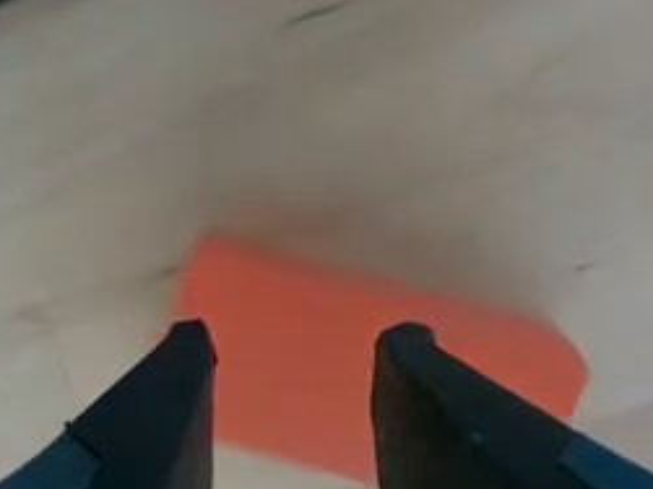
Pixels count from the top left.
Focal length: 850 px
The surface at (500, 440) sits 76 millimetres from the camera.
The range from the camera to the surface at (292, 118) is 134 millimetres.
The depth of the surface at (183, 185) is 136 millimetres.
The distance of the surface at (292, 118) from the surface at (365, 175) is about 15 millimetres.
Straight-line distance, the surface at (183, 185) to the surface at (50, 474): 76 millimetres.
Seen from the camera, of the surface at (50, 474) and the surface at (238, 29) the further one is the surface at (238, 29).
